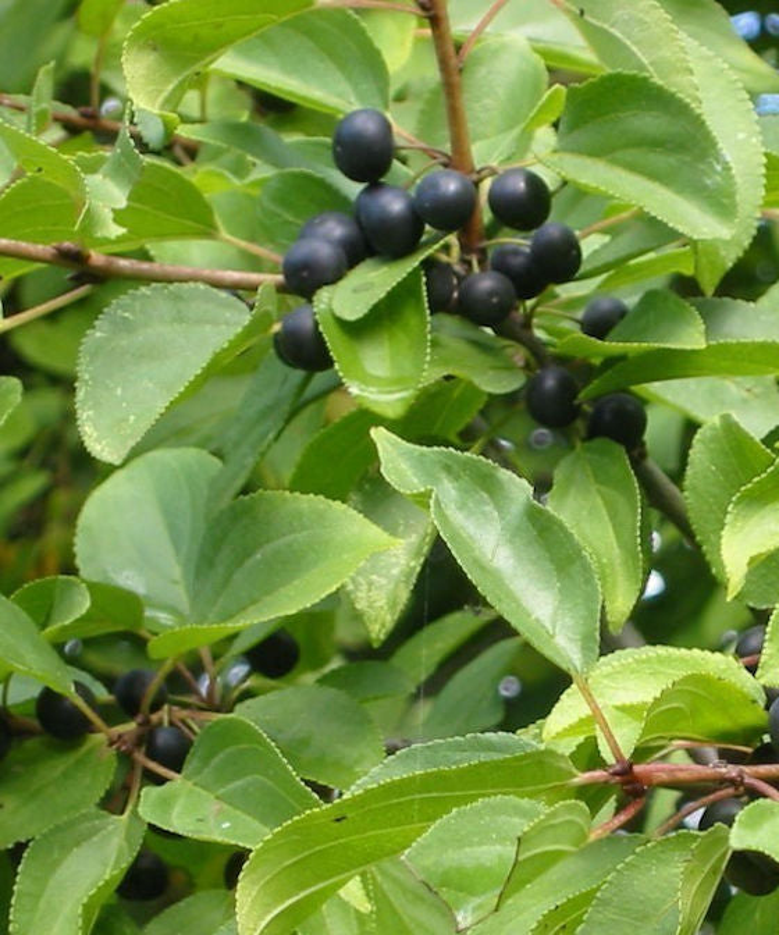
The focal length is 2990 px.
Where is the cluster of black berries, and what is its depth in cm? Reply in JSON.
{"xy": [404, 233], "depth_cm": 36.5}
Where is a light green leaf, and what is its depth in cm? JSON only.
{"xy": [507, 546], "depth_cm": 31.7}
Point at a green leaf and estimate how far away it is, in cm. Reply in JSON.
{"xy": [737, 150], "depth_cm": 36.8}
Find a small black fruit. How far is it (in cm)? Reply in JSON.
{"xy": [363, 145], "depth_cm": 37.1}
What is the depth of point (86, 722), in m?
0.374
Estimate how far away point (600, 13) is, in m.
0.365
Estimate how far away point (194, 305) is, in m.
0.375
